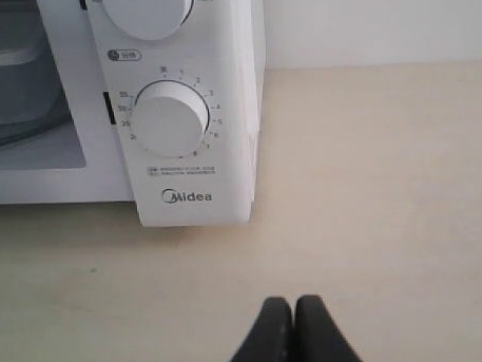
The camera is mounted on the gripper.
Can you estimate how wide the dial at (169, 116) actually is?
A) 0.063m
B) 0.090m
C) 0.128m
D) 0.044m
D) 0.044m
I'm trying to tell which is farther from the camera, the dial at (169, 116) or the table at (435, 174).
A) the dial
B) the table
B) the table
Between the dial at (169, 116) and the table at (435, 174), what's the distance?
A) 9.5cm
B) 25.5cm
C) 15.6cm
B) 25.5cm
